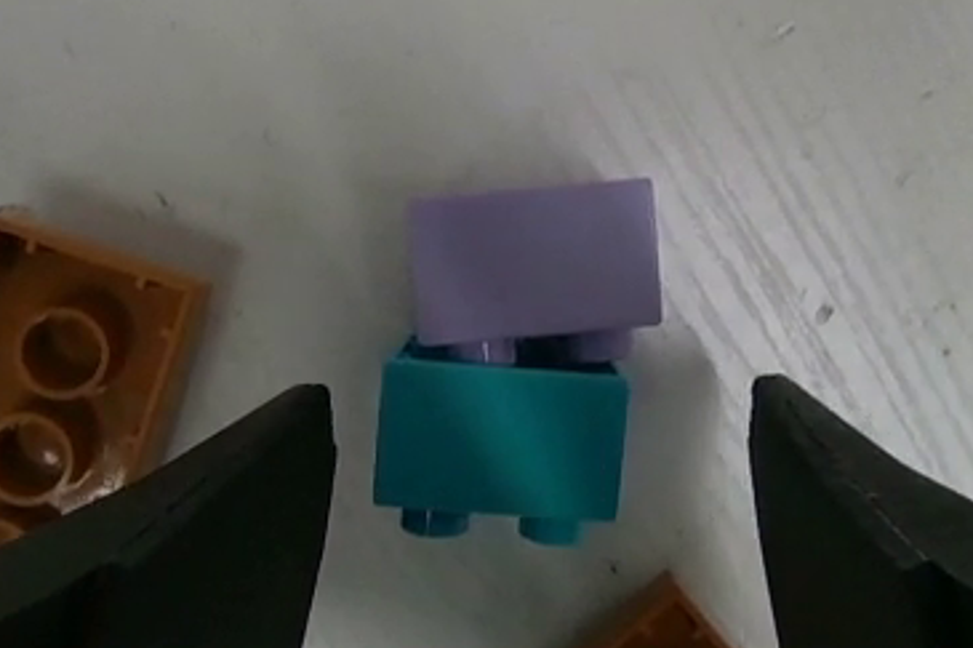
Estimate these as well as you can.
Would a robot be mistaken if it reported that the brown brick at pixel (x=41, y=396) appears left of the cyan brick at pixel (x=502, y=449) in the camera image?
No
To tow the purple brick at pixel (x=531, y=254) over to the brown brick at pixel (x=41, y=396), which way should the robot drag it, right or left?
Left
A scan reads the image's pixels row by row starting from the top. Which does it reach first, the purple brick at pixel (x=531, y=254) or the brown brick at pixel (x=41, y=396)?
The purple brick
